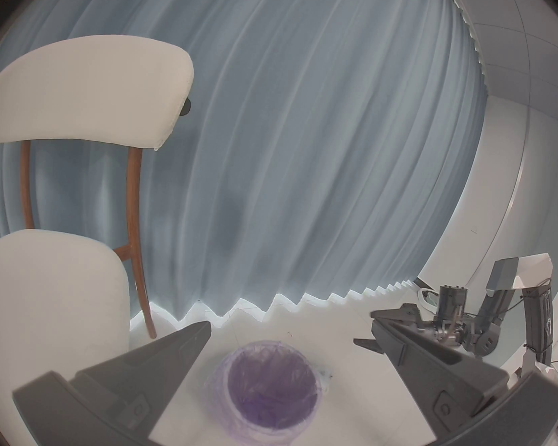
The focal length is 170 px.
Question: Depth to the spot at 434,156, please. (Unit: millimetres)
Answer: About 818 millimetres.

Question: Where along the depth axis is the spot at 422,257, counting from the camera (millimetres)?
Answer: That's 1507 millimetres.

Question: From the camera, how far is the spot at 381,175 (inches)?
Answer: It's roughly 27.8 inches from the lens.

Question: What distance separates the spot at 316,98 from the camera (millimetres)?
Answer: Depth: 470 millimetres.

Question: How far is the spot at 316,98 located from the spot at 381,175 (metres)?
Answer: Just about 0.456 metres.

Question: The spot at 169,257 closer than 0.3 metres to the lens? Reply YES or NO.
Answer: NO

